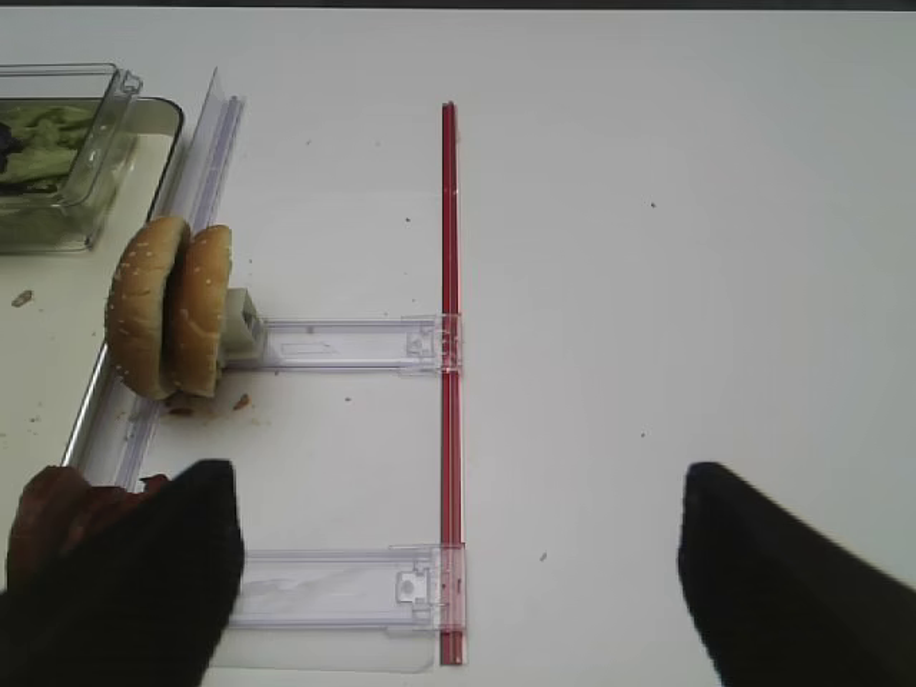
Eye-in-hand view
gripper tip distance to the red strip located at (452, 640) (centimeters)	22.2
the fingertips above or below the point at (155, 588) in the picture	above
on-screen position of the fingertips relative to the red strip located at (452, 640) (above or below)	above
